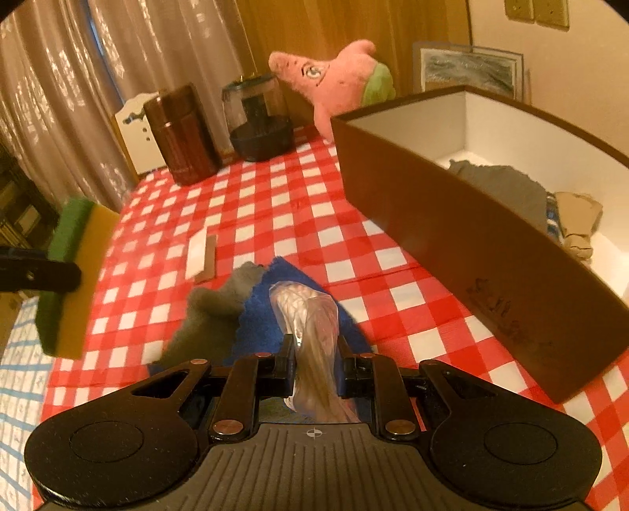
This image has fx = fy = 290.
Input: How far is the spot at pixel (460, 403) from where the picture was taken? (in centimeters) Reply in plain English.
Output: The distance between the lens and the spot at pixel (460, 403) is 6.2 centimeters.
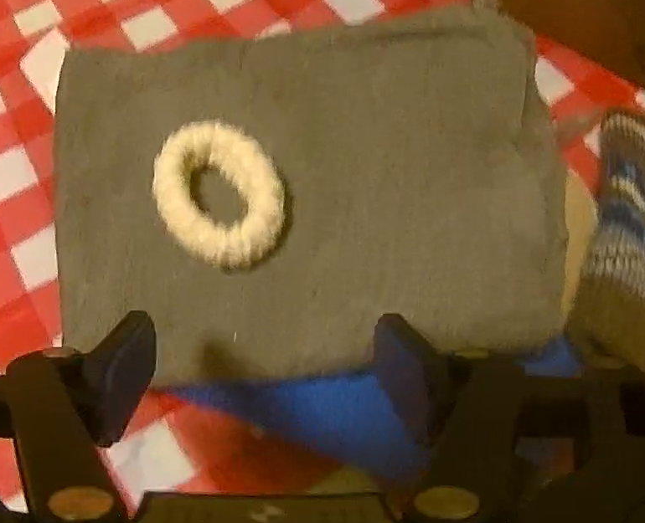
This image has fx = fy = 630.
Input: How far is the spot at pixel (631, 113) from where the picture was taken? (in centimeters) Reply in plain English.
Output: The distance between the lens and the spot at pixel (631, 113) is 28.0 centimeters.
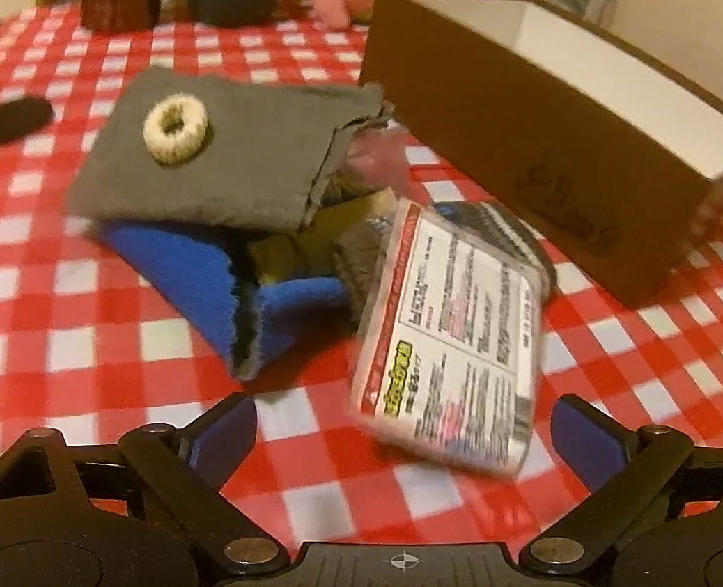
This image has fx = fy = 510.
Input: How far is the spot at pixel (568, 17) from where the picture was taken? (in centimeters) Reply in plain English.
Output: The distance between the lens and the spot at pixel (568, 17) is 51.5 centimeters.
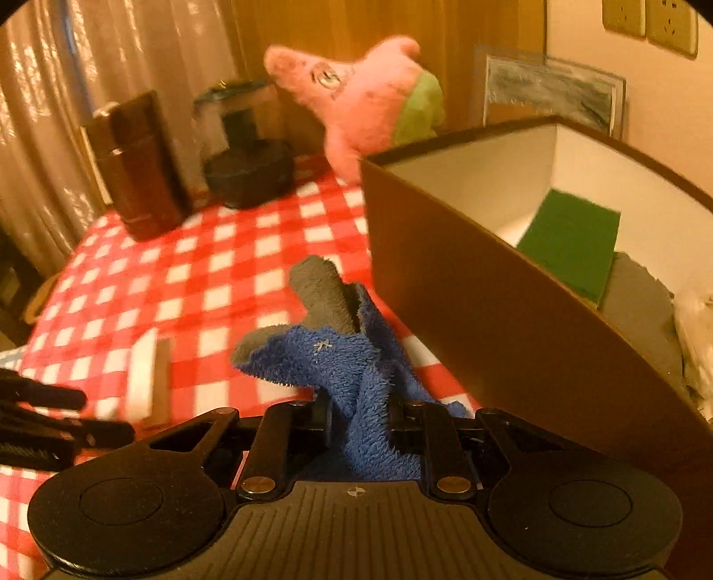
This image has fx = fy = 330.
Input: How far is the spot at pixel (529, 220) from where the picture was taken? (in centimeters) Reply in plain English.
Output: The distance between the lens and the spot at pixel (529, 220) is 31.7 centimeters.
